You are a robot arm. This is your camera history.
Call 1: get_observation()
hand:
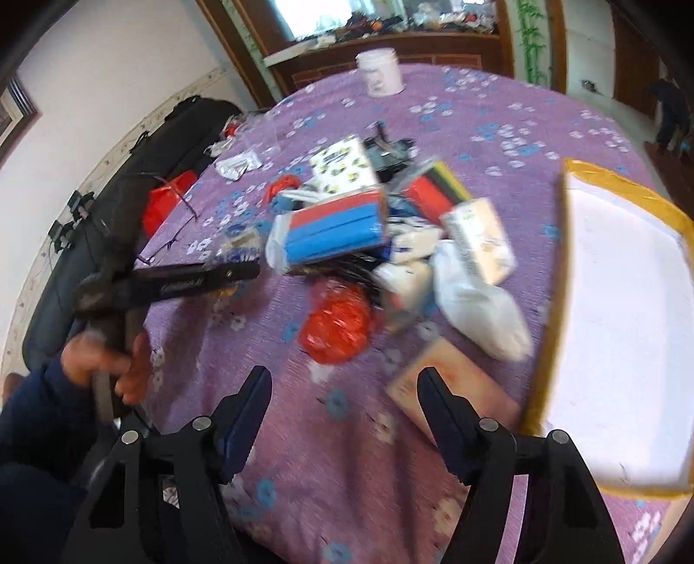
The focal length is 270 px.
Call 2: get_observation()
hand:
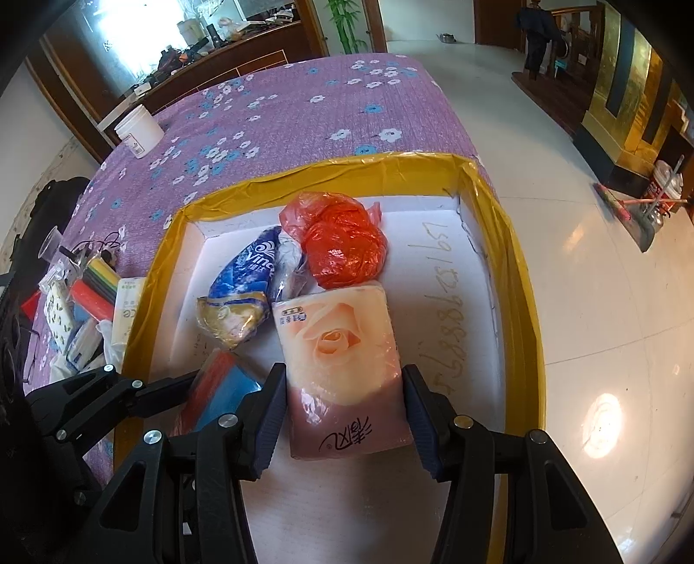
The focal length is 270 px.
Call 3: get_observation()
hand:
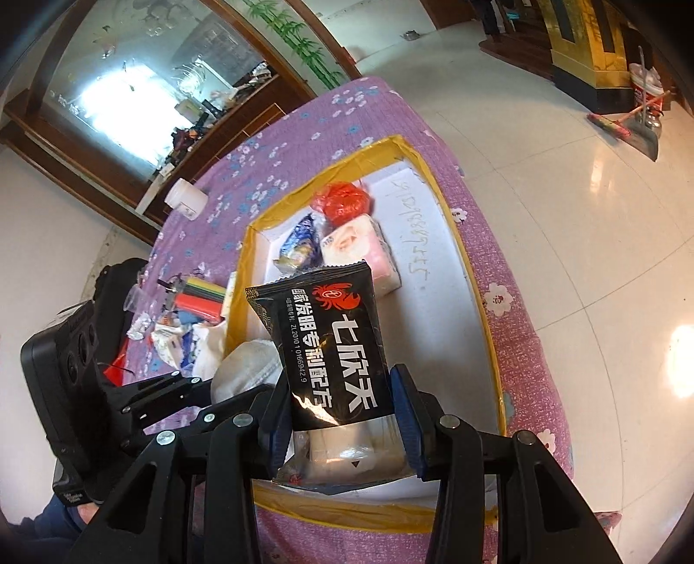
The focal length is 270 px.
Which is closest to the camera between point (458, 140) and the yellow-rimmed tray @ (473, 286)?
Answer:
the yellow-rimmed tray @ (473, 286)
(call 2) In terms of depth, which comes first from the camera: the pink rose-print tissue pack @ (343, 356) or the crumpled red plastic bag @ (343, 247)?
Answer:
the pink rose-print tissue pack
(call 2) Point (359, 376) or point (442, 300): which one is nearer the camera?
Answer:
point (359, 376)
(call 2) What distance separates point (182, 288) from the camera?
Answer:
194 mm
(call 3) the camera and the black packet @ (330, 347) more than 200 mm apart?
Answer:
nope
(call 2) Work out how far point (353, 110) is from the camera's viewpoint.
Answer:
268 mm
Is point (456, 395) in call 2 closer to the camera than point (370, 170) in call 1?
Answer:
yep
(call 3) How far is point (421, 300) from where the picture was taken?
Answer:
196 mm
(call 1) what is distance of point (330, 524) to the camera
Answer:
141 mm
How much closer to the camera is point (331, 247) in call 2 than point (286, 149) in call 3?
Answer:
368 mm
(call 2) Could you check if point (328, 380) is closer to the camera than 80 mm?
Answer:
nope
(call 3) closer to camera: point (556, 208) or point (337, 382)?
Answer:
point (337, 382)
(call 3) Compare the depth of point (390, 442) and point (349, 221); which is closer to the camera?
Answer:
point (390, 442)
